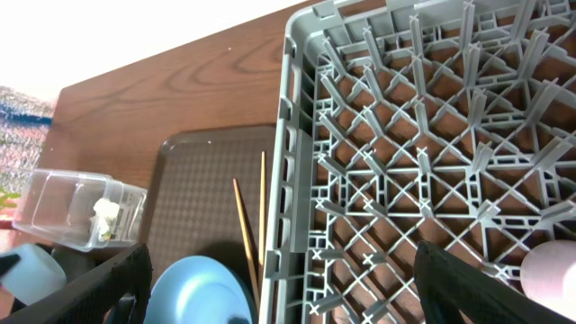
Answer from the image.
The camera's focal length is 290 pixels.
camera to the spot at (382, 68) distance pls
16.2 inches
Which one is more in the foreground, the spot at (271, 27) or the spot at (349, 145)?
the spot at (349, 145)
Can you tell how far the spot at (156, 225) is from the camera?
21.7 inches
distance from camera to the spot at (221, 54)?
23.9 inches
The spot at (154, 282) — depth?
20.2 inches
